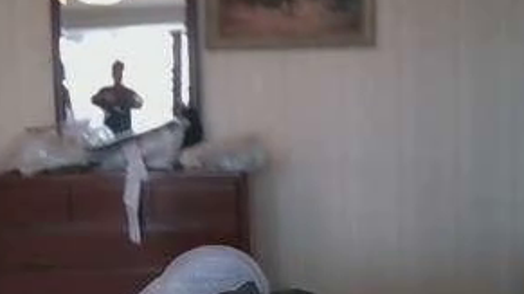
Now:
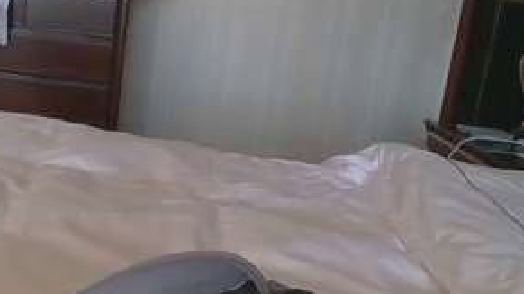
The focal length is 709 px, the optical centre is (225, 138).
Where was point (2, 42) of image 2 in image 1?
[136, 239]
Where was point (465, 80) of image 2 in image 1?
out of view
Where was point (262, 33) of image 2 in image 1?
[380, 184]
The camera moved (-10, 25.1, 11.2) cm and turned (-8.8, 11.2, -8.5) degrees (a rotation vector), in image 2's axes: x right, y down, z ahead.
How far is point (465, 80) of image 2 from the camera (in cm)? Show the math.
In image 1: out of view, so can't triangulate
Depth ~ 341.3 cm
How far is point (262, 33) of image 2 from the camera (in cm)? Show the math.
In image 1: (380, 184)
Lens distortion: small
Corrected for the turn = (380, 184) rotated by (8.8, -11.2, 8.5) degrees = (239, 87)
Disparity in y = 87 - 33 = 54 px
Pixels from centre = 87 - 138 = -51 px
Depth = (focal length * move down - pixels from centre * move ahead) / disparity = (709 * 25.1 - (-51) * 11.2) / 54 = (17795.9 - (-571.2)) / 54 = 18367.1 / 54 = 340.1 cm
